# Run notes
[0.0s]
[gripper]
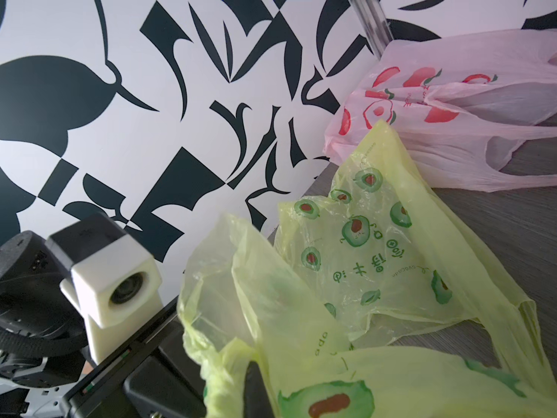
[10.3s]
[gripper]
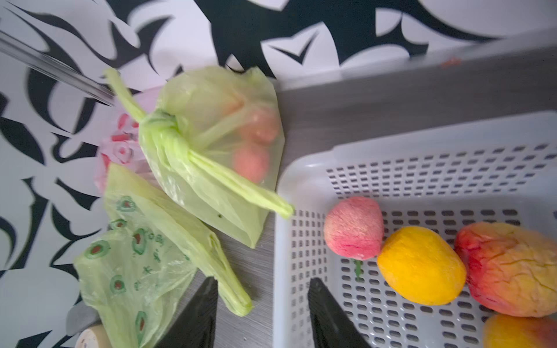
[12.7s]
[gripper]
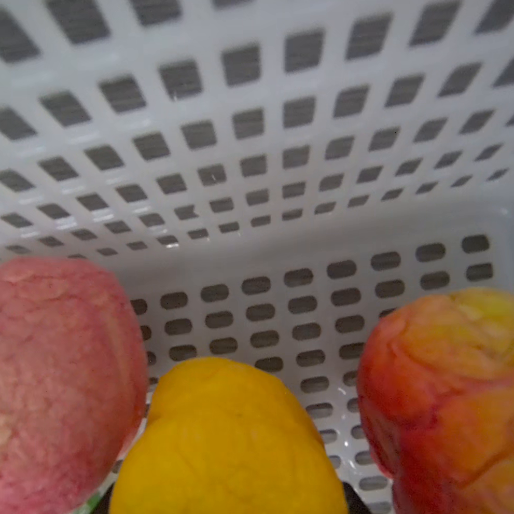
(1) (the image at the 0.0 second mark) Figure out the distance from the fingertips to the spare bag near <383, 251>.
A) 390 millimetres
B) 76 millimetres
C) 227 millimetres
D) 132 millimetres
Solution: A)
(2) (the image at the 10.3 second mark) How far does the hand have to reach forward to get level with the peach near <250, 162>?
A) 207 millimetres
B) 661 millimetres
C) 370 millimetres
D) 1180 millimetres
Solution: A)
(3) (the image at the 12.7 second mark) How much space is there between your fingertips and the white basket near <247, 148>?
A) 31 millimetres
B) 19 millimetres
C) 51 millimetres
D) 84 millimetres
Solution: D)
